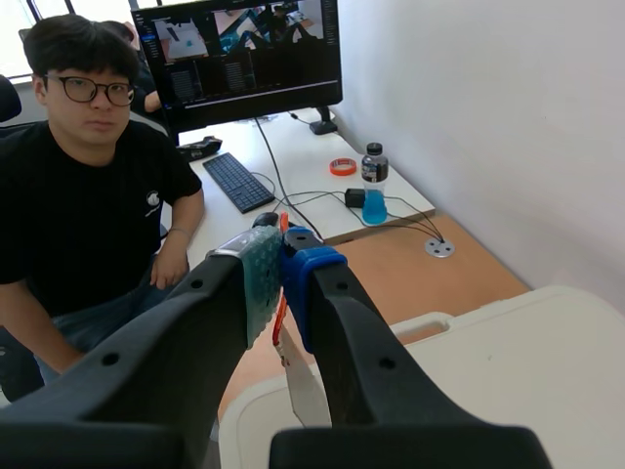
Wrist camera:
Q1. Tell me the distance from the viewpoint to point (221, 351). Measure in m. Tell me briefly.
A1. Depth: 0.094 m.

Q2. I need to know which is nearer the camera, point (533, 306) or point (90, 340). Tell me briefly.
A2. The nearer one is point (533, 306).

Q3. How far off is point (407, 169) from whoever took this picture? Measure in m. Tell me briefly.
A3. Looks like 1.236 m.

